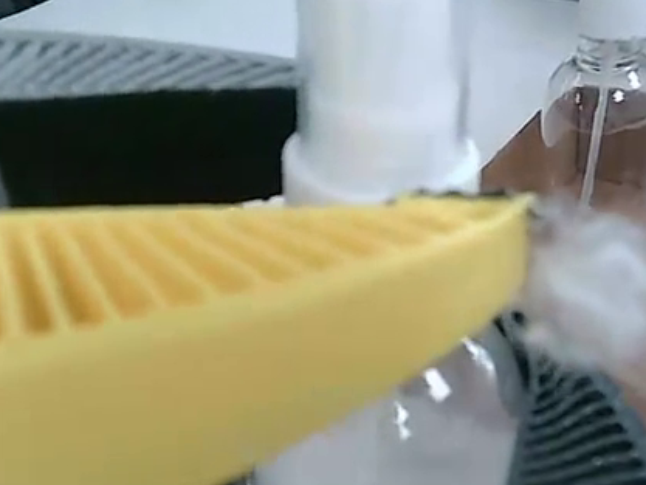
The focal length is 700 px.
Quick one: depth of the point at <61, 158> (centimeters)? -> Roughly 10.0 centimeters
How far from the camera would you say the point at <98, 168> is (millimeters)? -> Roughly 102 millimeters
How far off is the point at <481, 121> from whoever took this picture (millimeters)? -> Roughly 384 millimeters
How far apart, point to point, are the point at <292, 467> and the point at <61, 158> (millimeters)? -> Roughly 55 millimeters
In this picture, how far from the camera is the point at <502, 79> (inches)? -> Roughly 16.1 inches
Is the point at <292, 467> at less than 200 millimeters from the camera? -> Yes
